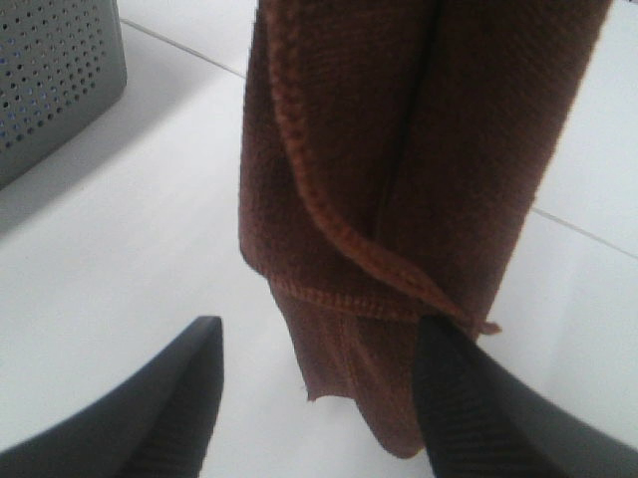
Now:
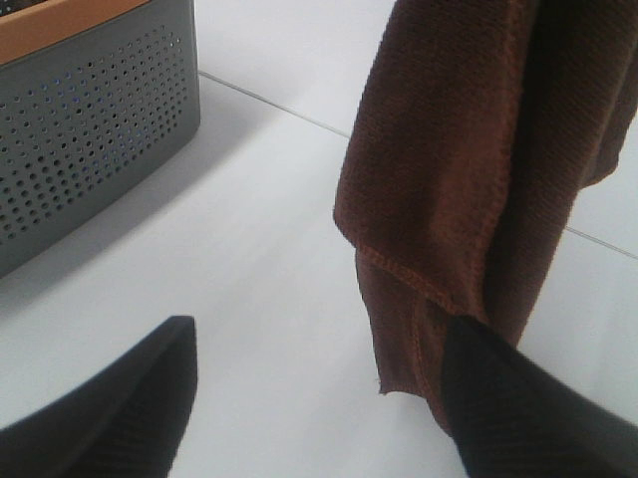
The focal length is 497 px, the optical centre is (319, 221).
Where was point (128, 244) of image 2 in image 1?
[34, 226]
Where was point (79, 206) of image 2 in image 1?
out of view
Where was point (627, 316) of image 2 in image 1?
[586, 298]
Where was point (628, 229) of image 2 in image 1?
[589, 204]
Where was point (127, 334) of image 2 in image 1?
[29, 333]
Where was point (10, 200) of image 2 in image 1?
out of view
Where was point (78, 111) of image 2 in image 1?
out of view
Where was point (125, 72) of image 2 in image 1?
[19, 21]
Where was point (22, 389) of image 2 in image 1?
out of view
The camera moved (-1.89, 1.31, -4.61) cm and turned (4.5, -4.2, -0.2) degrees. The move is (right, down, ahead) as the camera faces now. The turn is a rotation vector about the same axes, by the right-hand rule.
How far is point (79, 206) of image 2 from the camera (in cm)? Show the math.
In image 1: out of view, so can't triangulate
Depth by eye ≈ 43.2 cm
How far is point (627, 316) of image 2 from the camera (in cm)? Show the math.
In image 1: (586, 298)
Lens distortion: small
Corrected for the turn = (586, 298) rotated by (-4.5, 4.2, 0.2) degrees = (639, 344)
Shift in y = 344 − 316 = 28 px
Pixels from centre = 344 − 221 = 123 px
Depth = (focal length × move down − pixels from centre × move ahead) / shift = (497 × 1.31 − 123 × (-4.61)) / 28 = (651.07 − (-567.03)) / 28 = 1218.1 / 28 = 43.5 cm
